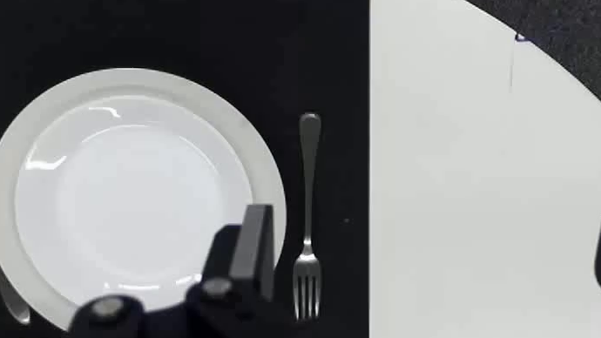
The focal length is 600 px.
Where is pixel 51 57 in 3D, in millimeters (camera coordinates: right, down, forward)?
(-201, -90, 486)

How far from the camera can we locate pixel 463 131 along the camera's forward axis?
51.8cm

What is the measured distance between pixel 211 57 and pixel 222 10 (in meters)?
0.039

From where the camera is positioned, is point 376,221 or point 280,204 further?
point 376,221

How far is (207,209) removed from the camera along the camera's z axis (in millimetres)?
509

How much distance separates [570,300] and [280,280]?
0.912 feet

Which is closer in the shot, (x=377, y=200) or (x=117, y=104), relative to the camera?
(x=117, y=104)

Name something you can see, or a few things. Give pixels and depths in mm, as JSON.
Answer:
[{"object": "small plate", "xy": [134, 191], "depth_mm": 506}, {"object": "larger plate", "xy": [2, 209], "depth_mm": 493}, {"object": "black mat", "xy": [134, 9], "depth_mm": 479}]

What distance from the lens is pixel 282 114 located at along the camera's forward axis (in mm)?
506

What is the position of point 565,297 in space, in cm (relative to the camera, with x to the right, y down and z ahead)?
(25.3, 12.2, 56.5)

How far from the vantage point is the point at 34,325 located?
548 mm

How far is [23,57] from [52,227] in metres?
0.141

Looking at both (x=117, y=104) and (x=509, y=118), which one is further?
(x=509, y=118)

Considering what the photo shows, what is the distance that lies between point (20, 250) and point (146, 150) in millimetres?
134

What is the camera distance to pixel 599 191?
0.538 meters

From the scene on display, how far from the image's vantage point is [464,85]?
50.7 cm

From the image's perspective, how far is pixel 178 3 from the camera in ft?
1.572

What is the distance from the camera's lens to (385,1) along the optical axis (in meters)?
0.486
